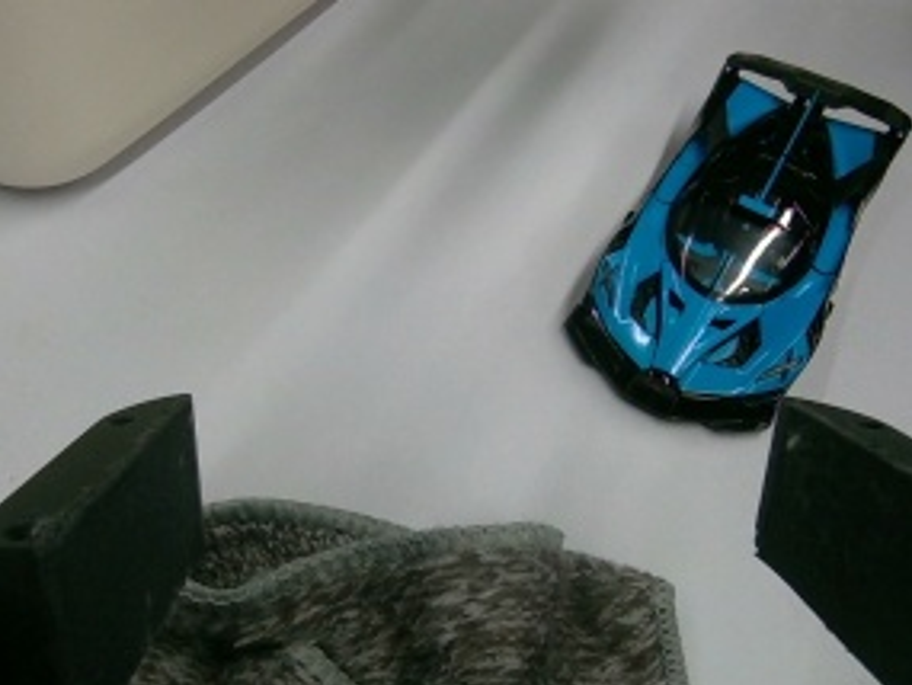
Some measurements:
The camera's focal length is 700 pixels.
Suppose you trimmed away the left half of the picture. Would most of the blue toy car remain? yes
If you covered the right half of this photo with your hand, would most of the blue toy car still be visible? no
